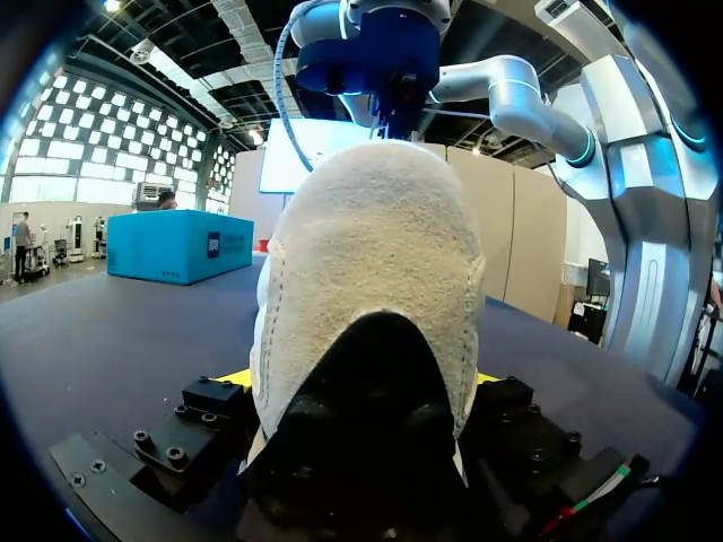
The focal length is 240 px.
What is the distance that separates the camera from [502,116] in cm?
32.8

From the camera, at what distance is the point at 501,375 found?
0.163 metres

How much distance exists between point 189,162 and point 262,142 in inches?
80.93

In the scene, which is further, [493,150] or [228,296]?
[493,150]

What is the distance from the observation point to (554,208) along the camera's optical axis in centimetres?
199.3

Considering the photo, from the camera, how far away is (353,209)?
2.39 inches

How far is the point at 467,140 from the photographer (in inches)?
173.64

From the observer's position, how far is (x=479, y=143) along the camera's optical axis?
4203 millimetres

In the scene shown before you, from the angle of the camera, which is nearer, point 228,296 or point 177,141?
point 228,296

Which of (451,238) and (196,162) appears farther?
(196,162)

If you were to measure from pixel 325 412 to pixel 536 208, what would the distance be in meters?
2.887

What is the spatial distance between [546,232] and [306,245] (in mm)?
2950

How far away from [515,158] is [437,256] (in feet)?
18.516

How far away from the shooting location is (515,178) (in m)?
1.997

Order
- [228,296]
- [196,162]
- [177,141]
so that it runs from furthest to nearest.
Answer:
[196,162], [177,141], [228,296]

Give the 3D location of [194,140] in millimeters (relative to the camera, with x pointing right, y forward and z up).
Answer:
(-4242, 4323, 3513)

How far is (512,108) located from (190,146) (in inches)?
266.09

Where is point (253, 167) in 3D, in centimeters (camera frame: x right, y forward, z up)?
(-105.0, 203.4, 108.4)

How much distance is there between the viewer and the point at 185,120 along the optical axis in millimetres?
3750

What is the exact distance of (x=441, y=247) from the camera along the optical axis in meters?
0.061

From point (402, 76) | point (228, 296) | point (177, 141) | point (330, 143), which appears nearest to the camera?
point (402, 76)

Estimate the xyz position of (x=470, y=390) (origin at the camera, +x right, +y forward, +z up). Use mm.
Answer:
(33, 61, -34)

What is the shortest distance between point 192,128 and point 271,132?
5.158 metres
